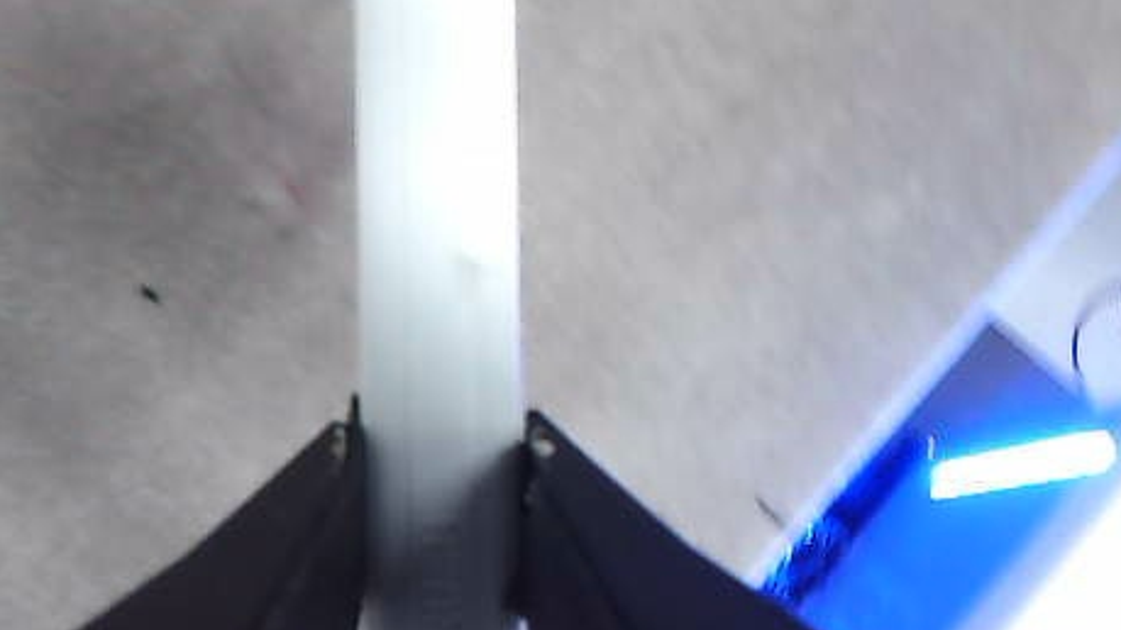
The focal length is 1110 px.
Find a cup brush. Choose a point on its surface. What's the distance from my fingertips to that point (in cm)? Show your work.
Where the fingertips would meet: at (440, 450), depth ≈ 13.3 cm
Cup brush: at (435, 128), depth ≈ 11.5 cm
Forward = object depth - fingertip depth = 11.5 - 13.3 = -1.8 cm
Right of the fingertips ≈ 0.0 cm
Down from the fingertips ≈ -3.7 cm
Distance = √(forward² + right² + down²) = √((-1.8)² + 0.0² + (-3.7)²) = 4.1 cm
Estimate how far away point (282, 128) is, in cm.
28.0
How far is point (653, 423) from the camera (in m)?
0.27
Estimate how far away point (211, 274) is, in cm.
27.2
